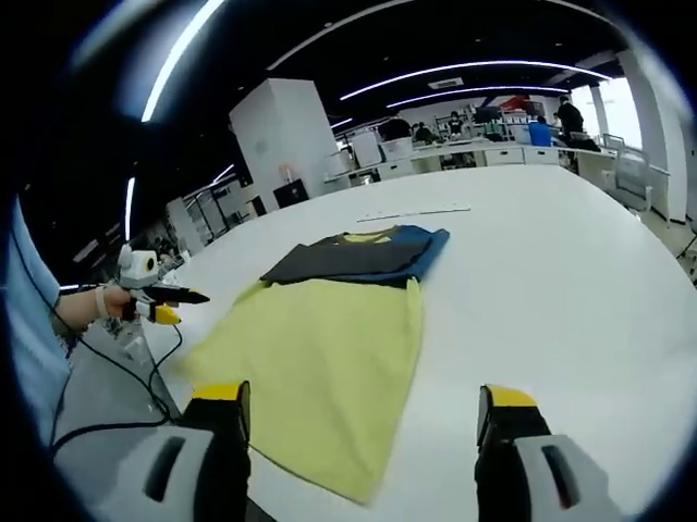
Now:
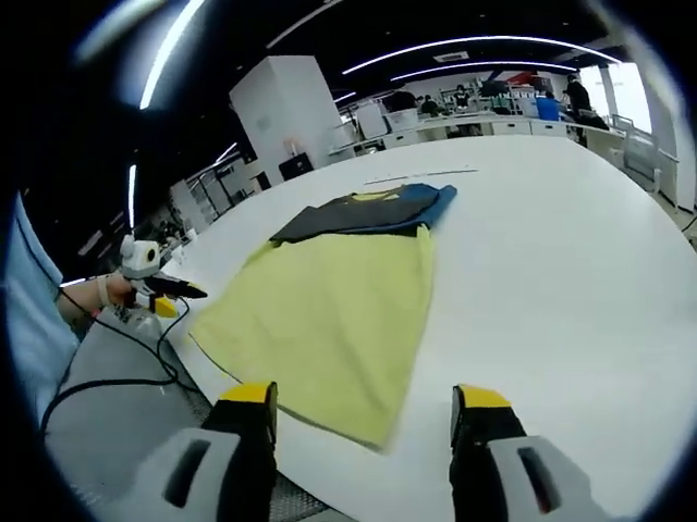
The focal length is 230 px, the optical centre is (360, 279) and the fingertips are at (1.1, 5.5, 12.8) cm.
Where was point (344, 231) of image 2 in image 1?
[334, 277]
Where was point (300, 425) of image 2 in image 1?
[284, 475]
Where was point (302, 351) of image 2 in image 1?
[288, 403]
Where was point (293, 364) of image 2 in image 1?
[280, 414]
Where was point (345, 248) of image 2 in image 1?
[335, 296]
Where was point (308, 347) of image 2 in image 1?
[295, 400]
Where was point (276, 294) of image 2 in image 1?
[265, 340]
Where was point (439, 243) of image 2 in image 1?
[429, 295]
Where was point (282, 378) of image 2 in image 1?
[268, 426]
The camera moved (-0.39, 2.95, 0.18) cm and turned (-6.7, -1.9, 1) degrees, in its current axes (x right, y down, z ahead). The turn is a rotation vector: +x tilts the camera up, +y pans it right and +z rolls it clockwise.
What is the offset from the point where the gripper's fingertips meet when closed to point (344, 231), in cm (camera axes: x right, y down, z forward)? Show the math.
Same point in image 1: (334, 277)
Lens distortion: small
Corrected for the turn = (334, 277) rotated by (6.7, 1.9, -1) degrees = (341, 250)
Parallax in y = 250 - 231 = 19 px
Pixels from centre = 250 - 279 = -29 px
Depth = (focal length * move down - pixels from centre * move ahead) / parallax = (230 * 2.95 - (-29) * 0.18) / 19 = (678.5 - (-5.22)) / 19 = 683.72 / 19 = 36.0 cm
Right of the camera: about -2.5 cm
Down from the camera: about -7.7 cm
From the fingertips = (right, down, depth) - fingertips = (-2.5, -7.7, 36.0) - (1.1, 5.5, 12.8) = (-3.6, -13.2, 23.2) cm
If I closed now, would that point be between the fingertips? no
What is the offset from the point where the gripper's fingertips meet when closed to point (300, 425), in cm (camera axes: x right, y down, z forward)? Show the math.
Same point in image 1: (284, 475)
Lens distortion: too large to triangulate
Depth by eye: about 13.7 cm
Right of the camera: about -4.3 cm
Down from the camera: about 10.5 cm
From the fingertips = (right, down, depth) - fingertips = (-4.3, 10.5, 13.7) - (1.1, 5.5, 12.8) = (-5.4, 5.0, 0.9) cm
If I closed now, would that point be between the fingertips? no
